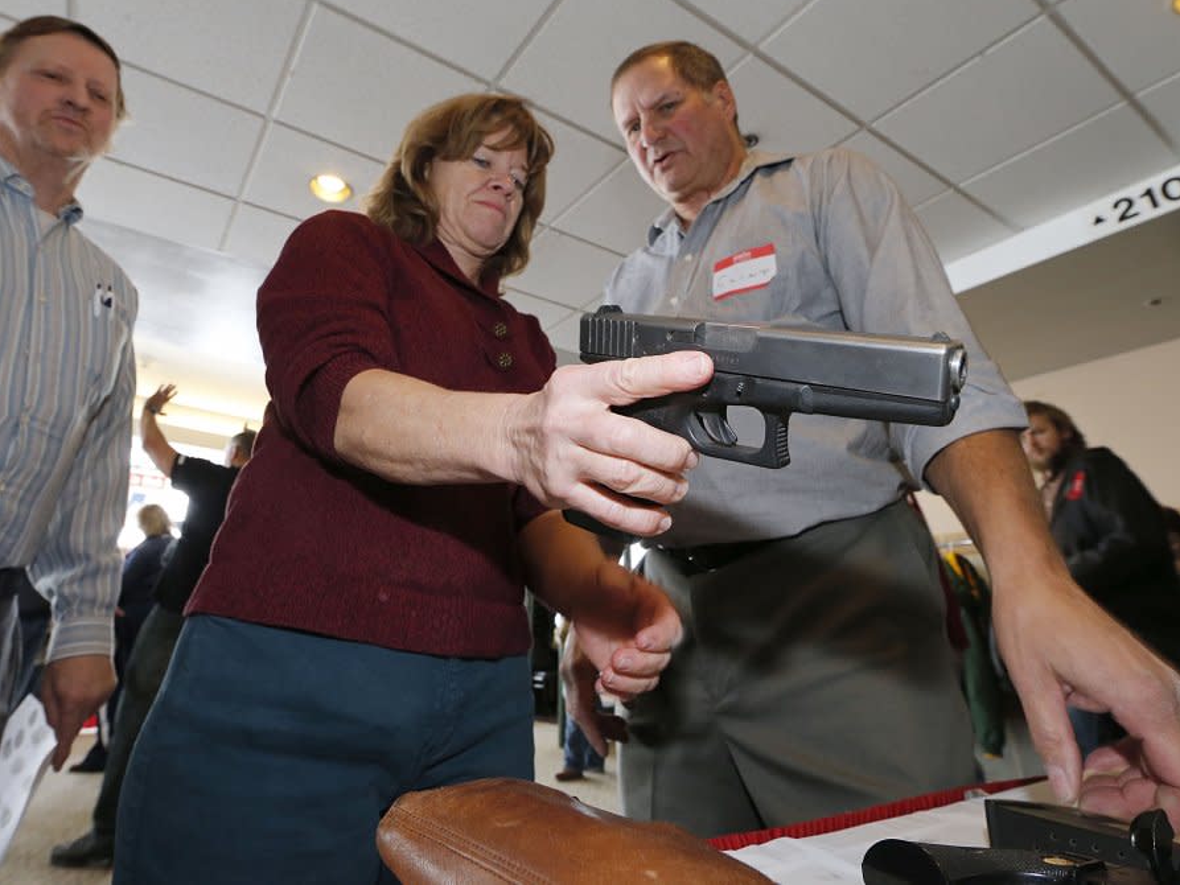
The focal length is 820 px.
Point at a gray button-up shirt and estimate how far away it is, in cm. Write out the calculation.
Pixel: (809, 288)
Edges: (781, 157), (838, 515)
Size in pixels = √((838 − 781)² + (515 − 157)²) = 363 px
Actual size ≈ 49.7 cm
Depth = focal length × actual size / size in pixels = 820 × 49.7 / 363 = 112.3 cm
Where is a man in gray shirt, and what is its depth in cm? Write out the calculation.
Pixel: (841, 519)
Edges: (673, 42), (944, 783)
Size in pixels = √((944 − 673)² + (783 − 42)²) = 789 px
Actual size ≈ 103.1 cm
Depth = focal length × actual size / size in pixels = 820 × 103.1 / 789 = 107.2 cm
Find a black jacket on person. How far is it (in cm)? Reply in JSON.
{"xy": [1121, 548], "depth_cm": 230.6}
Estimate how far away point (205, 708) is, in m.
0.789
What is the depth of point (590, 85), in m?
2.549
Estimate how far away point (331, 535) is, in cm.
85.6
